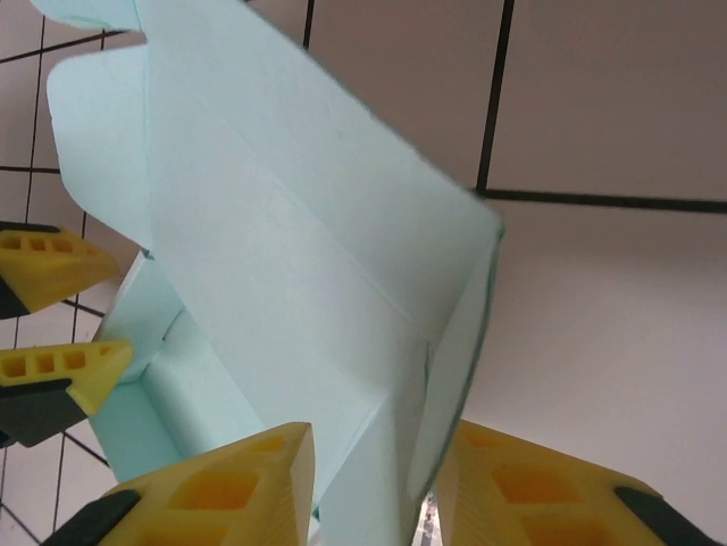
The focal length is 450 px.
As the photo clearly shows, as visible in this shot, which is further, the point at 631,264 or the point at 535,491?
the point at 631,264

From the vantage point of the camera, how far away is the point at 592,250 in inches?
5.97

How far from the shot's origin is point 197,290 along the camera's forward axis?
19.4cm

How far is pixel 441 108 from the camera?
0.597ft

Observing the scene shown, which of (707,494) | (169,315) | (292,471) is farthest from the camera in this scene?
(169,315)

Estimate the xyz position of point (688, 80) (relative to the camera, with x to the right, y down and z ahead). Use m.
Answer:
(0.101, -0.061, 0.138)

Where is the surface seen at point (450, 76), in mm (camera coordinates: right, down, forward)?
(35, -81, 180)

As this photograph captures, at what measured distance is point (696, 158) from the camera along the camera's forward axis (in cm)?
13.6

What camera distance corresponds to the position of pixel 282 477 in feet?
0.221

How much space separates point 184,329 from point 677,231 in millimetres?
241

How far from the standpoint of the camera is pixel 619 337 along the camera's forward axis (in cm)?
14.7

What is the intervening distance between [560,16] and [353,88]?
0.089 metres

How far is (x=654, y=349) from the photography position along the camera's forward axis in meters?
0.141

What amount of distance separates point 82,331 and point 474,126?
1.035 ft

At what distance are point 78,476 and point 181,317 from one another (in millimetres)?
177

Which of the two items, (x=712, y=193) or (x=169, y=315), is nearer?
(x=712, y=193)

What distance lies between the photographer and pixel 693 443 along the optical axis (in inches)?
5.34

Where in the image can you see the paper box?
(284, 228)
